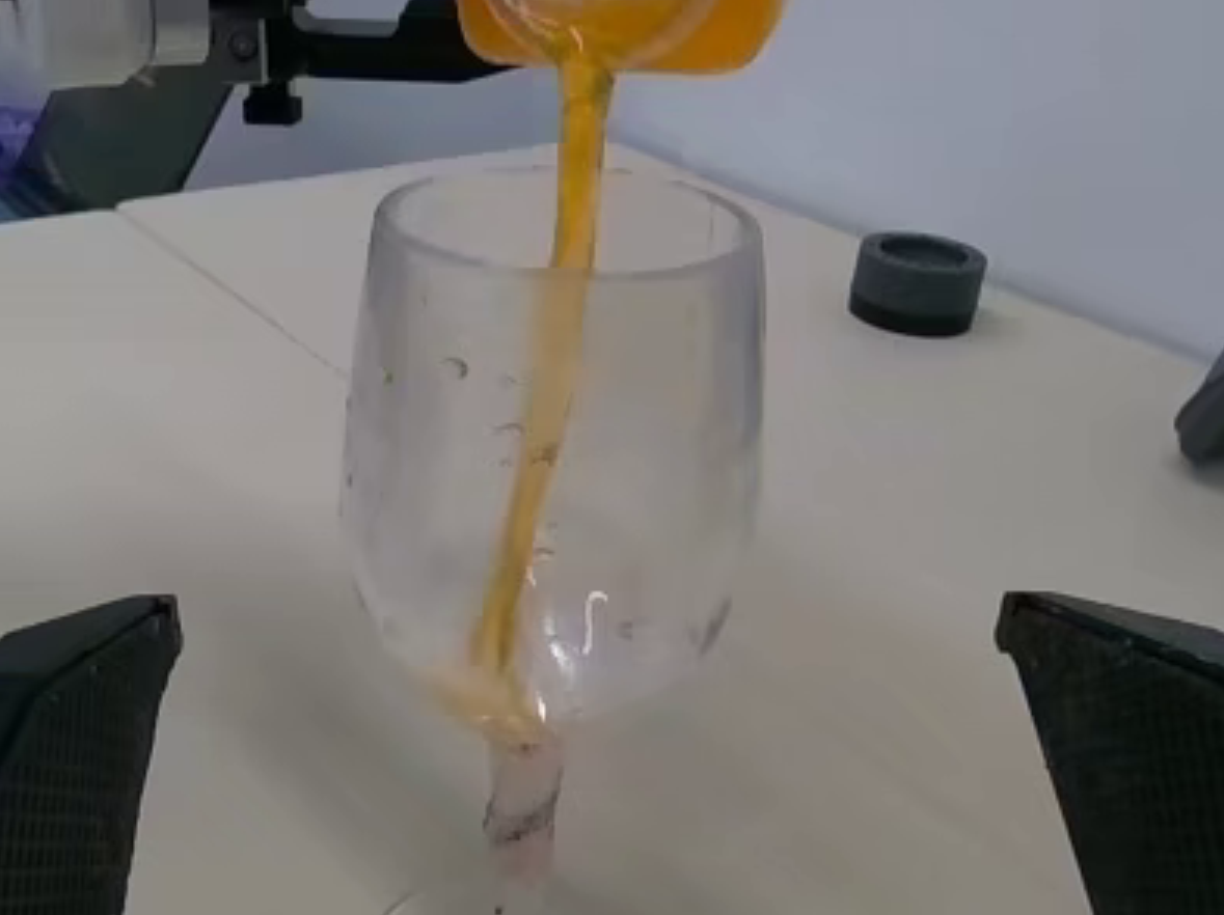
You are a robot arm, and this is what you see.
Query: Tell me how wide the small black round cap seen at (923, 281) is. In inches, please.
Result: 2.5 inches
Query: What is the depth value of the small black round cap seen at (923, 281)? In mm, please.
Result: 638 millimeters
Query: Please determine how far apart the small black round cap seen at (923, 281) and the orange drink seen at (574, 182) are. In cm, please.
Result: 51.5 centimeters
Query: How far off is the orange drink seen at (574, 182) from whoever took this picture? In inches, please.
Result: 7.2 inches
